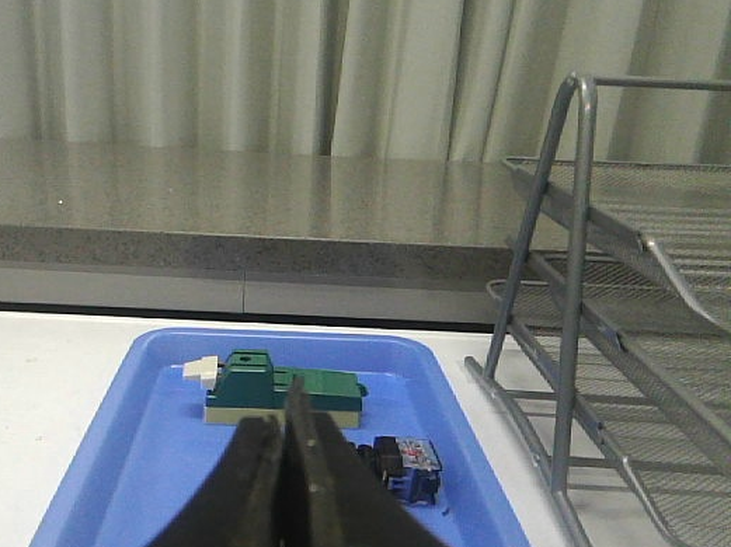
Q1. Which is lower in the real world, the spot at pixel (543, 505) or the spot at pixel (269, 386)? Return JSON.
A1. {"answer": "spot at pixel (543, 505)"}

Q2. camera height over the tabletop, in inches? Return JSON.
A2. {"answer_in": 11.0}

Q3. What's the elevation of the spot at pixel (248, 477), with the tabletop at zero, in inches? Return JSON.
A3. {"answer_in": 8.8}

